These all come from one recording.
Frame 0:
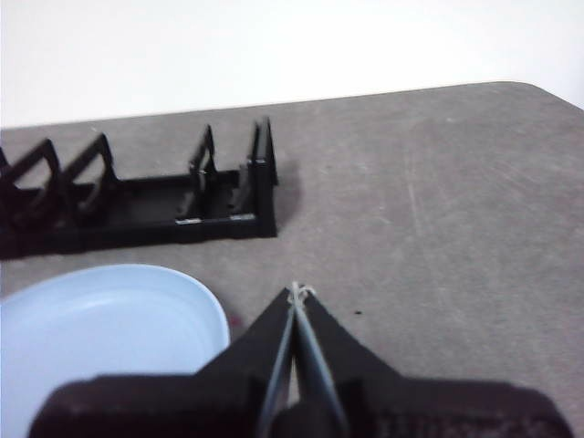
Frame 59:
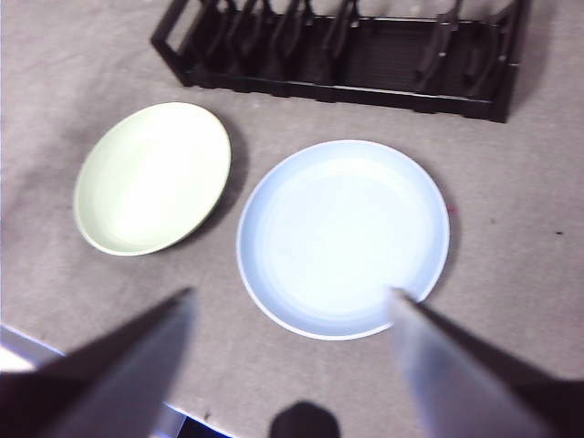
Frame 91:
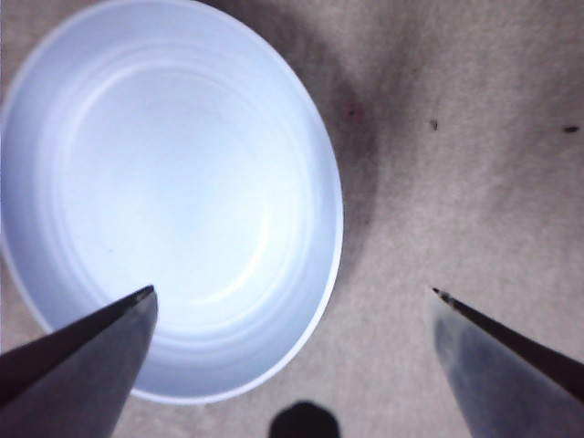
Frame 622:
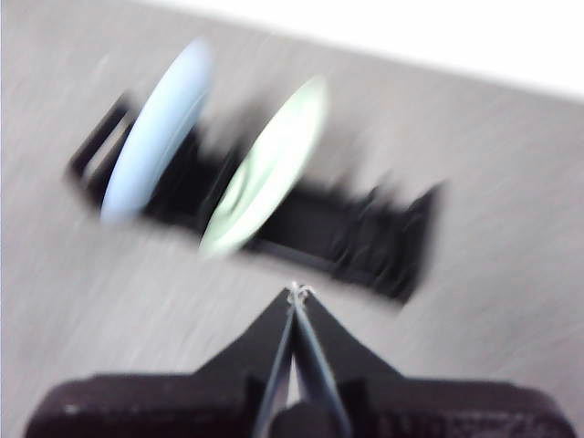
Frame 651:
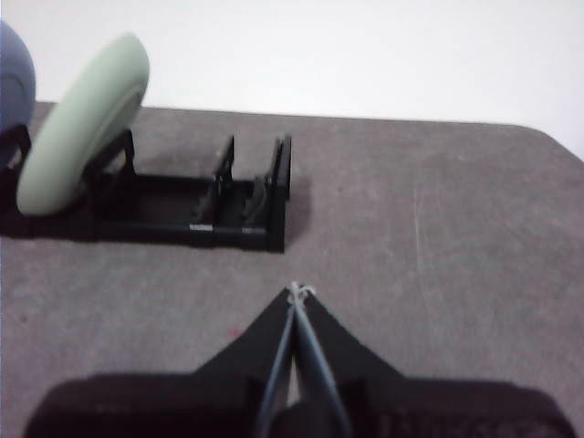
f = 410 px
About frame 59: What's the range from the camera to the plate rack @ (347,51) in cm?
Along the camera's viewing axis, the plate rack @ (347,51) is 49 cm out.
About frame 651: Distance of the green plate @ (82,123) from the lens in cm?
The photo places the green plate @ (82,123) at a depth of 32 cm.
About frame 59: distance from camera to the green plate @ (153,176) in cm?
Looking through the camera, the green plate @ (153,176) is about 50 cm away.
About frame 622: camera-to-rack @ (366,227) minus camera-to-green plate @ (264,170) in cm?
The range offset of the rack @ (366,227) beyond the green plate @ (264,170) is 10 cm.
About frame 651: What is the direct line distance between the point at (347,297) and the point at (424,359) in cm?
The distance separating the point at (347,297) and the point at (424,359) is roughly 8 cm.
